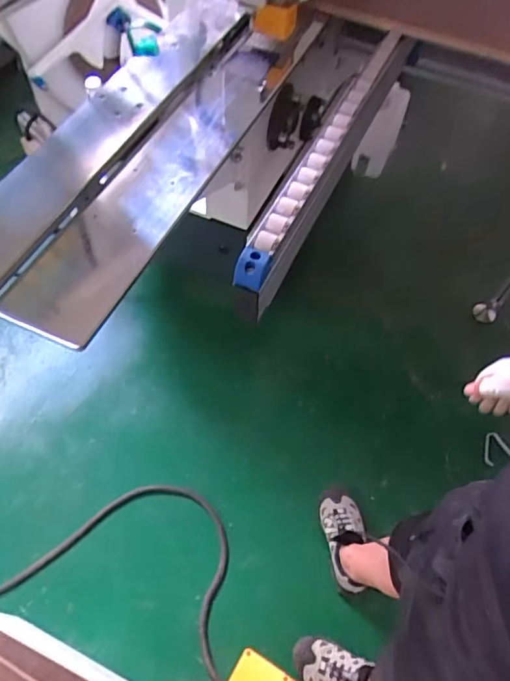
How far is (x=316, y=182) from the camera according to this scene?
0.802 metres

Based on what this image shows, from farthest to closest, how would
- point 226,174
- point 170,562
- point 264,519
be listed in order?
point 264,519 → point 170,562 → point 226,174

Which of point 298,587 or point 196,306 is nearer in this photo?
point 298,587

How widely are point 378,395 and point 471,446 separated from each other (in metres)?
0.319

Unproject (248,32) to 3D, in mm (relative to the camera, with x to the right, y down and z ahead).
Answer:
(-12, -603, 1004)

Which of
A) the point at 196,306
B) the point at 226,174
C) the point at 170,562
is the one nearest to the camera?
the point at 226,174

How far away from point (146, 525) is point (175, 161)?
100.9cm

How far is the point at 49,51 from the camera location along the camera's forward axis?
1.725 metres

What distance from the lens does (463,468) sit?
1560 millimetres

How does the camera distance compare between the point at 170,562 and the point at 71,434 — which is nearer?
the point at 170,562

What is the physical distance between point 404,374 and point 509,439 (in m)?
0.368

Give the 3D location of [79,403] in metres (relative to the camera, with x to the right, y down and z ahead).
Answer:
(-0.531, 0.191, 1.547)

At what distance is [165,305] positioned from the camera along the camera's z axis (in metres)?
1.672

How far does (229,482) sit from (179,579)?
29.4 cm

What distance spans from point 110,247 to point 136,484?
2.280ft

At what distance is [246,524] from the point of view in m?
1.486

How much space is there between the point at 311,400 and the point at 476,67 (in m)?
1.084

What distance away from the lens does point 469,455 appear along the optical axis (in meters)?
1.569

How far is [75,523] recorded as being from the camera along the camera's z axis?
1.461 meters

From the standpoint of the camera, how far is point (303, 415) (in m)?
1.584

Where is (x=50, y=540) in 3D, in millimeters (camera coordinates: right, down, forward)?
(-574, 561, 1438)

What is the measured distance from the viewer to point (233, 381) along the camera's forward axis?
62.43 inches
